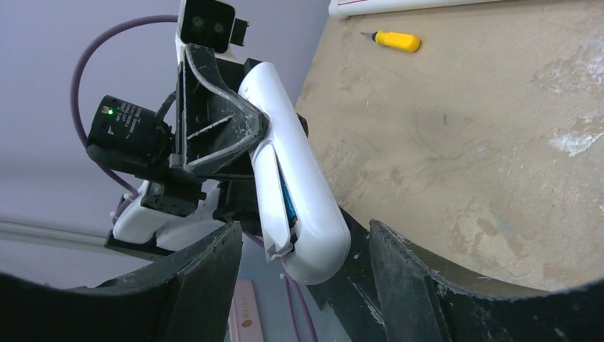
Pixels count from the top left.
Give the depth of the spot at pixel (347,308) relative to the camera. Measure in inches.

13.8 inches

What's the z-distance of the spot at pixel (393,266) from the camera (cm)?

10.7 centimeters

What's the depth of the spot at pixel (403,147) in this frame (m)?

0.339 meters

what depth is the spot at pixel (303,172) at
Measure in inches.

6.0 inches

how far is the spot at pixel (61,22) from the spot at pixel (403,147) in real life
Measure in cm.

60.1 centimeters

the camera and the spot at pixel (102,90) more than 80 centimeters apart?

No

